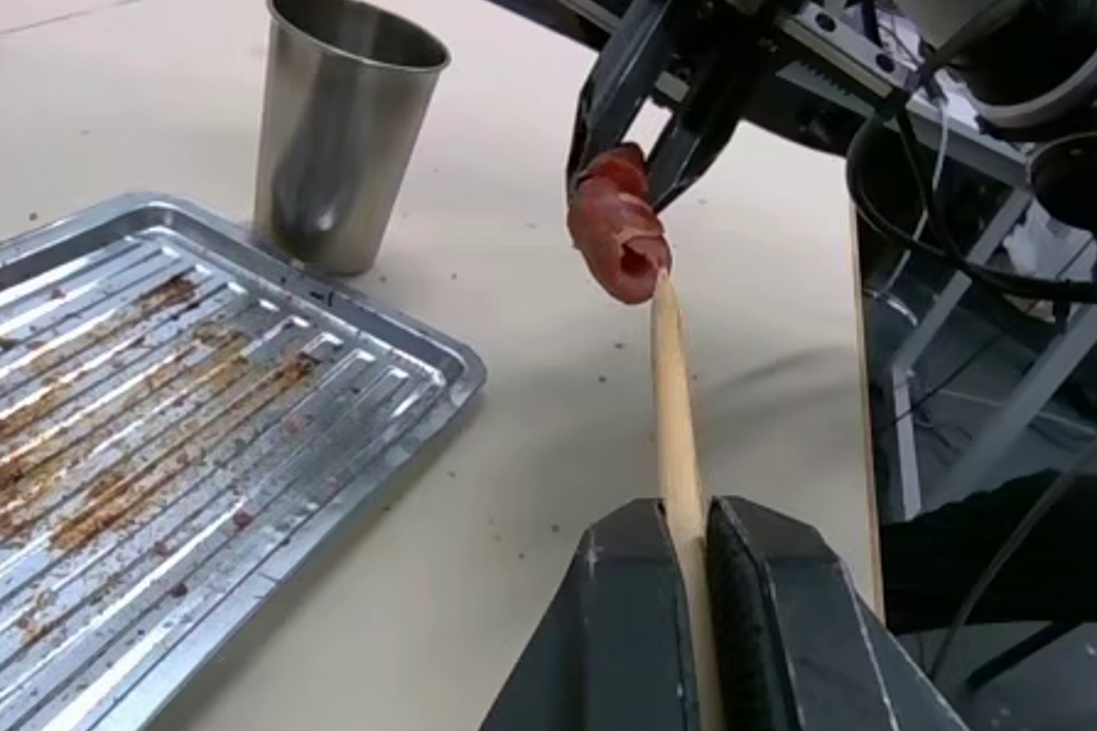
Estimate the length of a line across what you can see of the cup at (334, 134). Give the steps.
Physical size ≈ 5.1 cm
Opposite edges: (264, 109), (409, 162)
Size in pixels = √((409 − 264)² + (162 − 109)²) = 154 px
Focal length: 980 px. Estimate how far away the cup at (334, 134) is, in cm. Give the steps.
Depth = focal length × physical size / size in pixels = 980 × 5.1 / 154 = 32.5 cm
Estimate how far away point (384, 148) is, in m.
0.34
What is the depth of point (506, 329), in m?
0.38
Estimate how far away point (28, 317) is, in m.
0.28
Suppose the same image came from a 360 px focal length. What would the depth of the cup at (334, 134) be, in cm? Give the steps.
Depth = focal length × physical size / size in pixels = 360 × 5.1 / 154 = 11.9 cm
